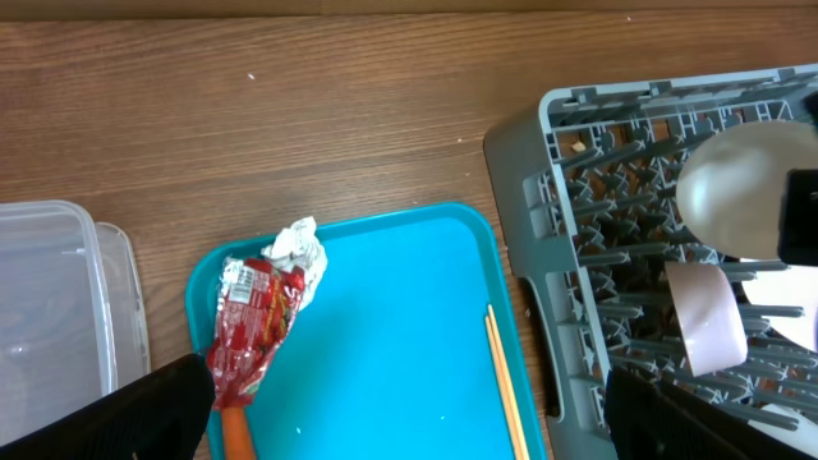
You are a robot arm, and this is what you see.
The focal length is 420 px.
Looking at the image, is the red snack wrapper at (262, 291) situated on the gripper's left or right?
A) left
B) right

A)

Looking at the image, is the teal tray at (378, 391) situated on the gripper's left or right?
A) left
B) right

A)

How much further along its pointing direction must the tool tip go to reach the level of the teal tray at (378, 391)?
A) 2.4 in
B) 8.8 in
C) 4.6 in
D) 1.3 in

B)

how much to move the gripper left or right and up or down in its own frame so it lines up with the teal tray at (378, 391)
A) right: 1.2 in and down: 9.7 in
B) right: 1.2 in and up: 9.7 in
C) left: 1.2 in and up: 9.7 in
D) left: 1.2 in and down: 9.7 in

D)

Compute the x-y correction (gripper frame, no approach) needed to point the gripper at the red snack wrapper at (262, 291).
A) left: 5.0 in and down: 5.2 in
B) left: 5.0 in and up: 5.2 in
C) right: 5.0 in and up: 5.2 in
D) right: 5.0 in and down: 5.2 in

A)

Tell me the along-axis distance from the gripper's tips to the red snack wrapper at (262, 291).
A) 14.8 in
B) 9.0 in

B)

